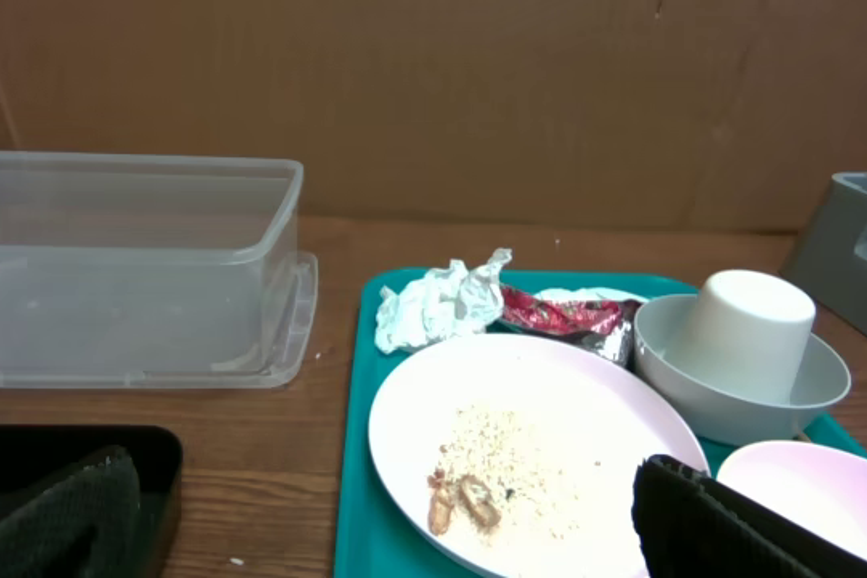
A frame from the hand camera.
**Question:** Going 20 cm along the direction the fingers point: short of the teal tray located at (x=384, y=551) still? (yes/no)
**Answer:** No.

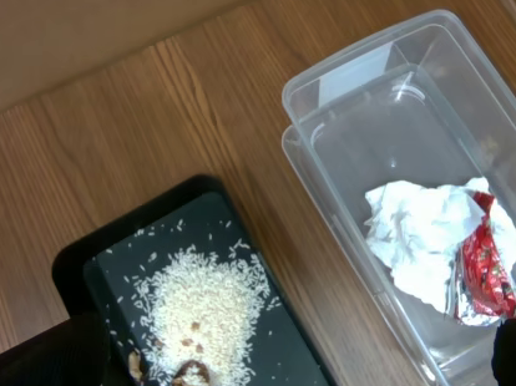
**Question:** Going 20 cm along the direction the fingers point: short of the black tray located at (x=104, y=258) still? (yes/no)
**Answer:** Yes.

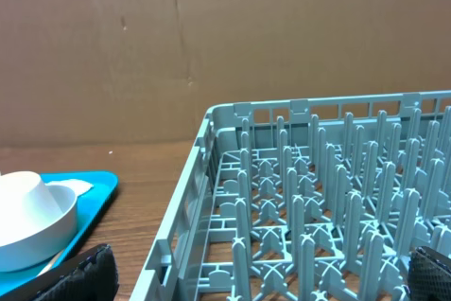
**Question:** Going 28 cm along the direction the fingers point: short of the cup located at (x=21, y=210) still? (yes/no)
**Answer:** No.

